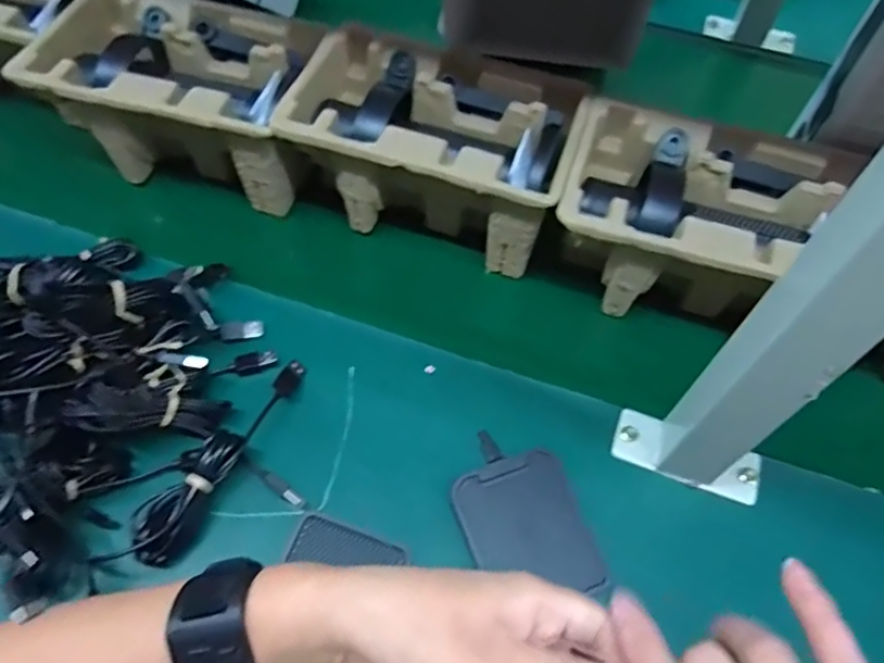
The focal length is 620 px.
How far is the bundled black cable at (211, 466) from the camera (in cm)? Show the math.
Edges: (300, 363), (137, 559)
Actual span ≈ 17.2 cm
Span in pixels = √((300 - 137)² + (559 - 363)²) = 255 px
Depth = focal length × actual span / span in pixels = 620 × 17.2 / 255 = 41.8 cm
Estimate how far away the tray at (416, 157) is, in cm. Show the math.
Edges: (278, 103), (563, 189)
Actual span ≈ 25.1 cm
Span in pixels = √((563 - 278)² + (189 - 103)²) = 298 px
Depth = focal length × actual span / span in pixels = 620 × 25.1 / 298 = 52.2 cm
